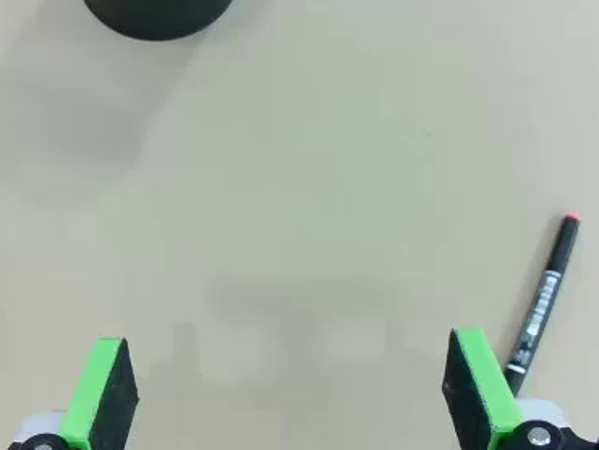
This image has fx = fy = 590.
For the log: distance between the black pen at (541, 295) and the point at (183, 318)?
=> 7.0 inches
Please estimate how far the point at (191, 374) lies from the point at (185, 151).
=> 4.0 inches
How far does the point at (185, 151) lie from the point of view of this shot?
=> 10.4 inches
